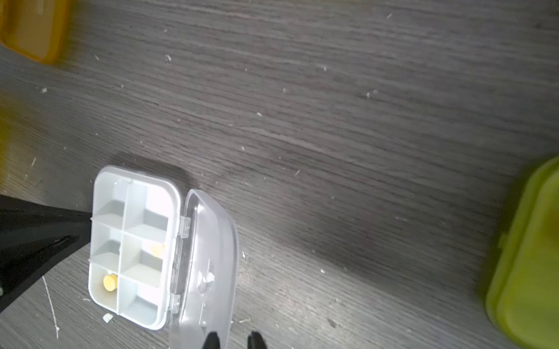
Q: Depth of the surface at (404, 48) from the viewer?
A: 0.13 meters
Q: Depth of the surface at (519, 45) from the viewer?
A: 0.12 meters
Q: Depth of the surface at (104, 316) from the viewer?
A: 0.18 meters
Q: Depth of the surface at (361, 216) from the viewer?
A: 0.13 meters
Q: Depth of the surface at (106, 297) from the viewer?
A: 0.16 meters
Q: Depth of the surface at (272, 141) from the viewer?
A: 0.14 meters
